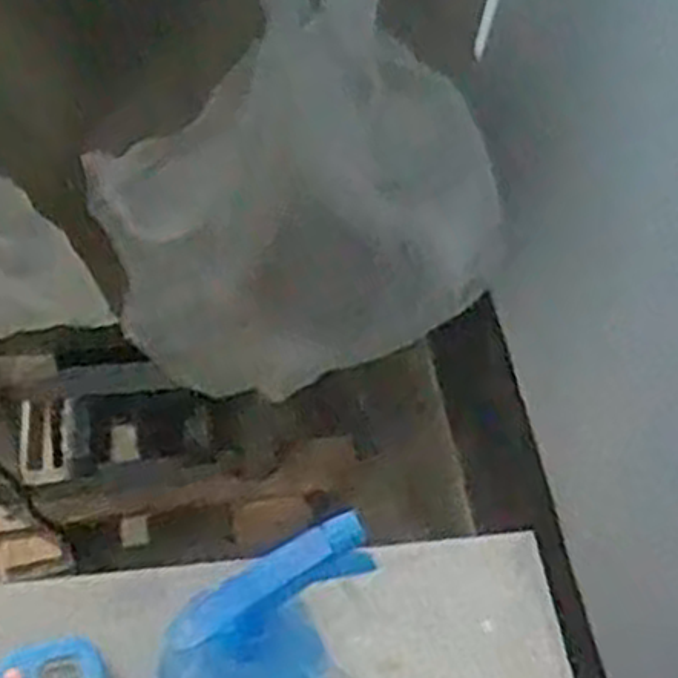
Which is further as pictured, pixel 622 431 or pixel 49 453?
pixel 49 453

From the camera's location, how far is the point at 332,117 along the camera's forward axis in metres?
0.88

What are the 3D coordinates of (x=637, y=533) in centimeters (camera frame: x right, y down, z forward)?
(27.9, 17.9, 109.6)

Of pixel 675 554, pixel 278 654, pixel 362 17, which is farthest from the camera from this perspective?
pixel 675 554

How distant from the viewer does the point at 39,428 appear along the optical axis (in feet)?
4.48

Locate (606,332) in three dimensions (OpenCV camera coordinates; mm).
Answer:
(252, -9, 1080)

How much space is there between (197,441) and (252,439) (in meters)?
0.07

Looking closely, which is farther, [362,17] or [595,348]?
[595,348]

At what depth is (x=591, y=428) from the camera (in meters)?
1.11

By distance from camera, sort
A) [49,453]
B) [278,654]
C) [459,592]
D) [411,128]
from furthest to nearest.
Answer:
[49,453]
[411,128]
[459,592]
[278,654]

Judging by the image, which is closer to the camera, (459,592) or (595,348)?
(459,592)

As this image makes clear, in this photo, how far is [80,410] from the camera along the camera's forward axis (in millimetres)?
1484

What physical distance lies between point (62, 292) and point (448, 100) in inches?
14.11

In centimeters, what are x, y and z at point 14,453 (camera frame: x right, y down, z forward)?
(-40.7, 14.2, 139.8)

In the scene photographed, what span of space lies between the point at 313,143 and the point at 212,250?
14.3 centimetres

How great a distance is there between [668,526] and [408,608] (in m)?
0.48

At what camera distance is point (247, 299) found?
3.248ft

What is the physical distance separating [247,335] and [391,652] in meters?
0.41

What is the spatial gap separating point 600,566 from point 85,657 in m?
0.62

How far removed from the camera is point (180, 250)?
0.98 metres

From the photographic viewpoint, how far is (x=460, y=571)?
2.248 feet

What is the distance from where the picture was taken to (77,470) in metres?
1.51

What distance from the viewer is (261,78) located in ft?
2.85
